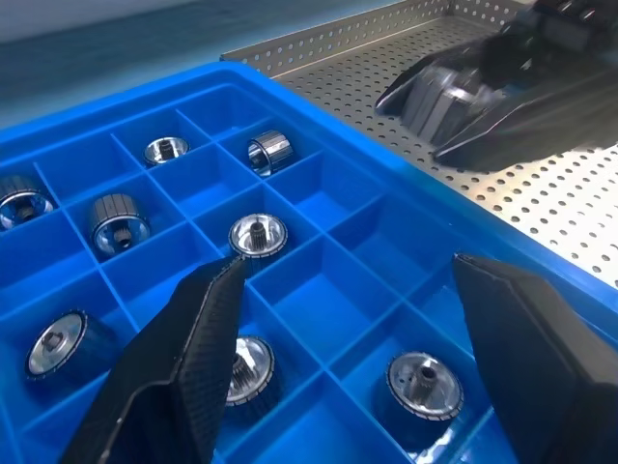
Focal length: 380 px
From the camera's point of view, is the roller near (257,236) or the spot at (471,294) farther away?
the roller near (257,236)
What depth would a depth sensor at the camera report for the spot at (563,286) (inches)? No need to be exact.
approx. 7 inches
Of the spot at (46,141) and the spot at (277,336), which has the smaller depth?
the spot at (277,336)
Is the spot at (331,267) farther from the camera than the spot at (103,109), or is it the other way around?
the spot at (103,109)
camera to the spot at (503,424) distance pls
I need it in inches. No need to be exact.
approx. 3 inches
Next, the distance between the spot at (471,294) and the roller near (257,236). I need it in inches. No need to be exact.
approx. 6 inches
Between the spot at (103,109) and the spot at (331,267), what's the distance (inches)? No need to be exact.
approx. 7 inches
